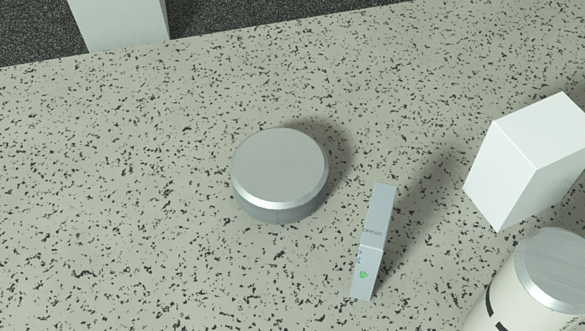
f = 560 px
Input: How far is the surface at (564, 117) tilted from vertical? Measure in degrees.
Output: 90 deg
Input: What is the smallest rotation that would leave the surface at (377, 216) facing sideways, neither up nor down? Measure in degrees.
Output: 90 deg
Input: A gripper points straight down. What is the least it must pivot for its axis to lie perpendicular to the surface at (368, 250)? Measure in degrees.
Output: 88 deg
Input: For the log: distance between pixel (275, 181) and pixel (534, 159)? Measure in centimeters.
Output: 20 cm
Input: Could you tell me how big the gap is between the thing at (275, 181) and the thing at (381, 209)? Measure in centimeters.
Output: 5 cm
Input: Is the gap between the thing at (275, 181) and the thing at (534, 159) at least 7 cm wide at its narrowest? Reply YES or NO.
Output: YES
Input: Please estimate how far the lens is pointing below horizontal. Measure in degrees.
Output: 56 deg
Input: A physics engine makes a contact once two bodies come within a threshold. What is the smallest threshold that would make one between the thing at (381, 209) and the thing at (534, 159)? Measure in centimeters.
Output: 9 cm
